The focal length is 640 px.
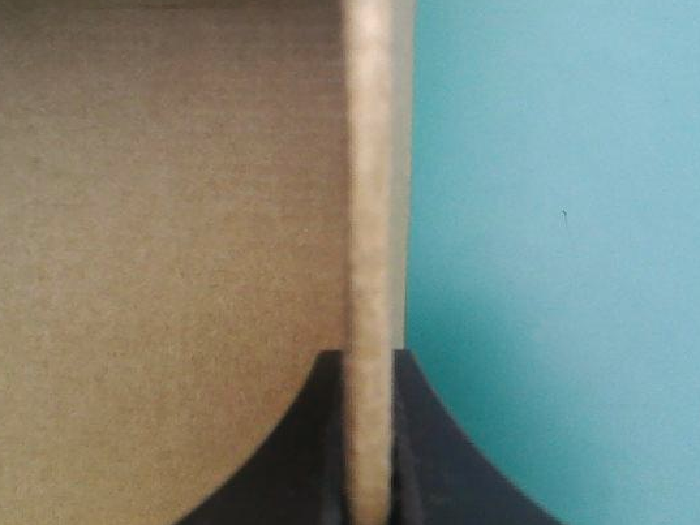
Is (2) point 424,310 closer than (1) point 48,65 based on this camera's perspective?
No

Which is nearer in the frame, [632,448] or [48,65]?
[48,65]

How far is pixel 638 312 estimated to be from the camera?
1.122ft

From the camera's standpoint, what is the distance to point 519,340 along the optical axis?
356 millimetres

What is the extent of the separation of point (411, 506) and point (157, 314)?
124 mm

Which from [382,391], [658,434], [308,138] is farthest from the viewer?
[658,434]

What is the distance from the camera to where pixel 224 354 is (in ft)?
0.595

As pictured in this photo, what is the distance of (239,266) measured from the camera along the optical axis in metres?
0.175

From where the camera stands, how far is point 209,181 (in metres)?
0.171

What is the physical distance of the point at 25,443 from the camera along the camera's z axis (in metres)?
0.195

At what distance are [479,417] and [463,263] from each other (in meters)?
0.086

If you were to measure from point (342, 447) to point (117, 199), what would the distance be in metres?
0.115

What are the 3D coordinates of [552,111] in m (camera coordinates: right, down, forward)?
(0.121, -0.091, 0.381)

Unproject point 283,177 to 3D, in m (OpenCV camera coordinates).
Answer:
(-0.018, -0.022, 0.169)

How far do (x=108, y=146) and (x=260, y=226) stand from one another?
4.6 cm

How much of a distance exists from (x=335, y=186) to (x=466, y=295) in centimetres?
21.8

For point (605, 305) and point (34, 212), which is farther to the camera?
point (605, 305)

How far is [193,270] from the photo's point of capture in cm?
17.7

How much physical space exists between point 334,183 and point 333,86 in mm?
25

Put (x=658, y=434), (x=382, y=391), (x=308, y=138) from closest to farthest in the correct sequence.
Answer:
1. (x=382, y=391)
2. (x=308, y=138)
3. (x=658, y=434)

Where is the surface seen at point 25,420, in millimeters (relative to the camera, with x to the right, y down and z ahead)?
(-95, 46, 194)

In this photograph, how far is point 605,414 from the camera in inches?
13.18

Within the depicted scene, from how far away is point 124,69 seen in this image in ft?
0.550
